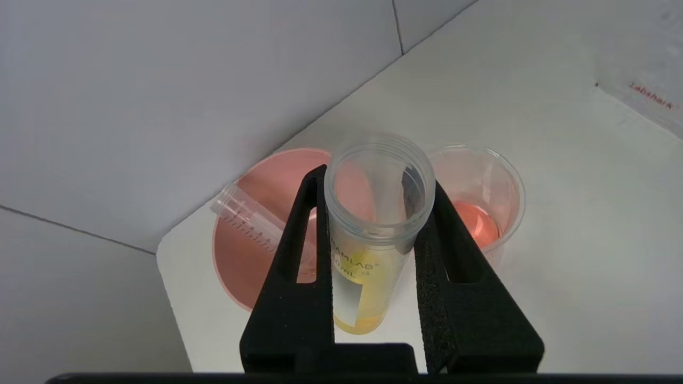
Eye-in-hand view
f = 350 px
What margin of depth does the spot at pixel <167, 198> have over the spot at pixel <521, 193>? Round it.
about 17cm
distance camera the spot at pixel <283, 336>
Round it.
about 7cm
Is the gap between the camera and the spot at pixel <621, 179> smaller than 57cm? (yes/no)
yes
camera to the spot at pixel <80, 217> distance pls
Round it.
about 34cm
What's the straight distance from the spot at pixel <621, 179> over to the spot at pixel <80, 217>? Round it.
about 51cm
